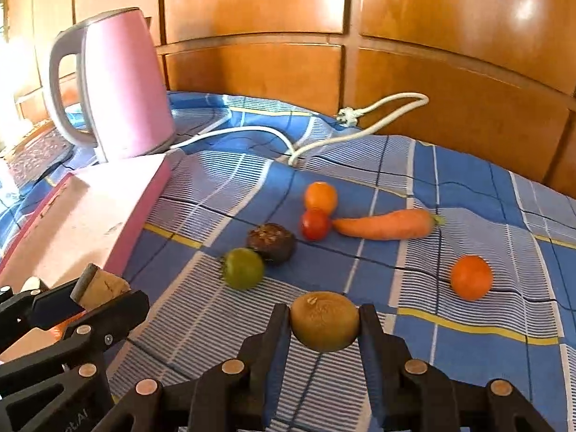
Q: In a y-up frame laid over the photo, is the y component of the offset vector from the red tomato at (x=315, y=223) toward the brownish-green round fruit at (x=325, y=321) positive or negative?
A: negative
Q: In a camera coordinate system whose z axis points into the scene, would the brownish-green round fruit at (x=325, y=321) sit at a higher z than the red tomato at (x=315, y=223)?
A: no
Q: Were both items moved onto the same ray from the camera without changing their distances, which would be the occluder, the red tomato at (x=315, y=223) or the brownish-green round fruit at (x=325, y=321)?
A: the brownish-green round fruit
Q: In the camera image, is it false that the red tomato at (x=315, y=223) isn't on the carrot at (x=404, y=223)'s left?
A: yes
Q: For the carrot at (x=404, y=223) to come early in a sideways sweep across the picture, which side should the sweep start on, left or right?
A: right
